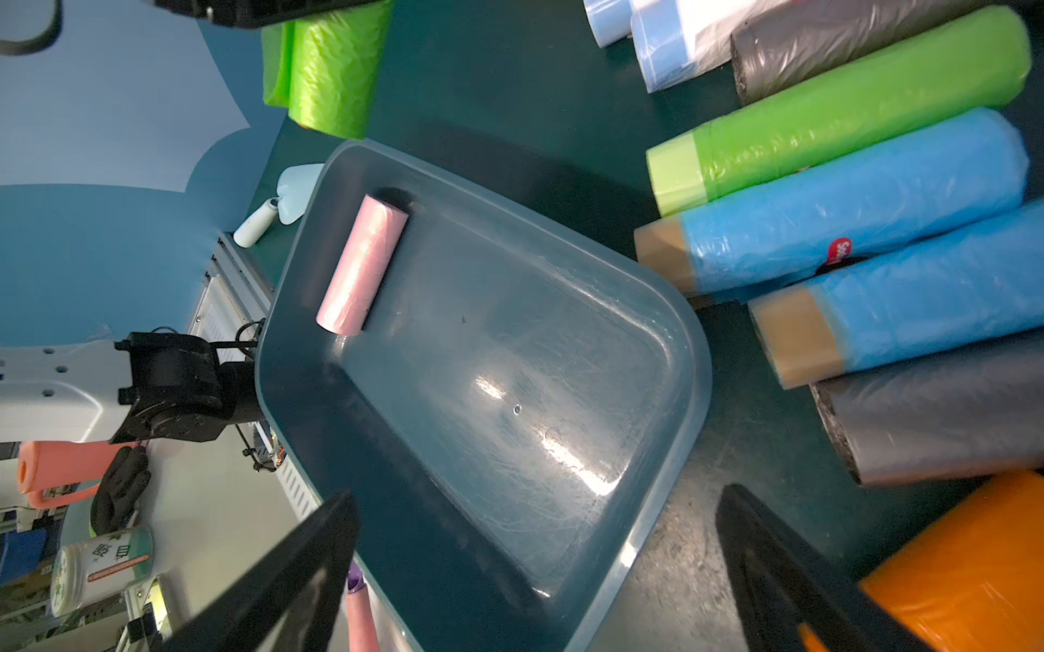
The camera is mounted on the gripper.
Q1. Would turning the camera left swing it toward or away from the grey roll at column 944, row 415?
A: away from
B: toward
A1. A: away from

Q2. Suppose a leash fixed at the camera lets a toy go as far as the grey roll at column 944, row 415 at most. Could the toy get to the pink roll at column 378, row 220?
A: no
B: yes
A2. A: no

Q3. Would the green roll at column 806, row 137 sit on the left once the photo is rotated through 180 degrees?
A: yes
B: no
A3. A: yes

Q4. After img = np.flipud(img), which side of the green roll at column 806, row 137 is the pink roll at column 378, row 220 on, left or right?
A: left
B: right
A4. A: left

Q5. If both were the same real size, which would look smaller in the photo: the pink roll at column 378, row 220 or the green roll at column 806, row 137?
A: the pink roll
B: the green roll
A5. A: the pink roll

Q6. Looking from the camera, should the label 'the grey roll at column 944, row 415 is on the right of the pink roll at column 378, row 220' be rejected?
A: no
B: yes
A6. A: no

